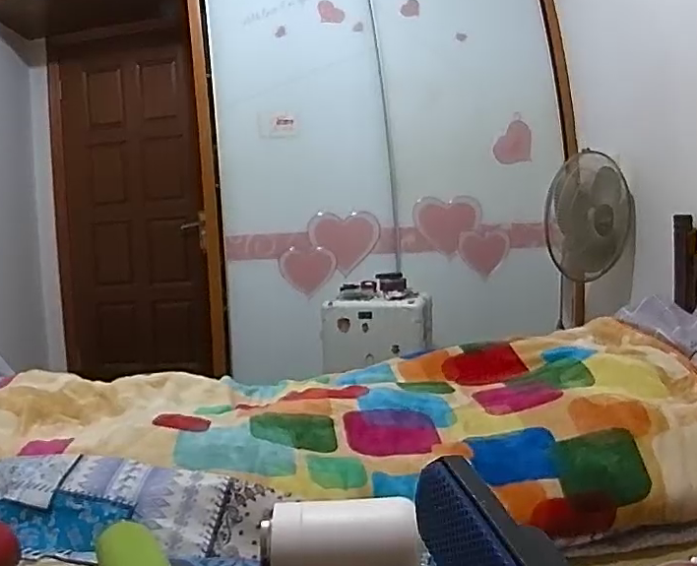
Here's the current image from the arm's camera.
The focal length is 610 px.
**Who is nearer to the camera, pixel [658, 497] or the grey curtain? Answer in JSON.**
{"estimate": null}

**between pixel [42, 72] and the white bottle which is further from camera
Answer in JSON.**
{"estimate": "pixel [42, 72]"}

**What's the depth to pixel [94, 338]? Use m. Answer in JSON.**
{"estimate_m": 2.97}

**Which of pixel [625, 388] and pixel [315, 167] is at the greater distance from the camera? Answer in JSON.**
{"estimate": "pixel [315, 167]"}

